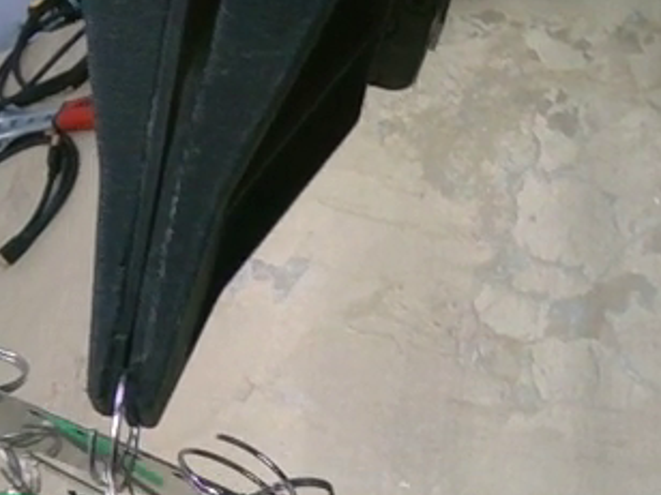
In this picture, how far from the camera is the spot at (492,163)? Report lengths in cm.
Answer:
52.4 cm
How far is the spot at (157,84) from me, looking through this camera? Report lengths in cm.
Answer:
13.2 cm
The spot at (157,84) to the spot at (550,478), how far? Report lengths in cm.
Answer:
31.2 cm
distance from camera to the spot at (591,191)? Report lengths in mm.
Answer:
483 mm
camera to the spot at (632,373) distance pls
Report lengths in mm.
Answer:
410 mm
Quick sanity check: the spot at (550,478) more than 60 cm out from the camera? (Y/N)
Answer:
N
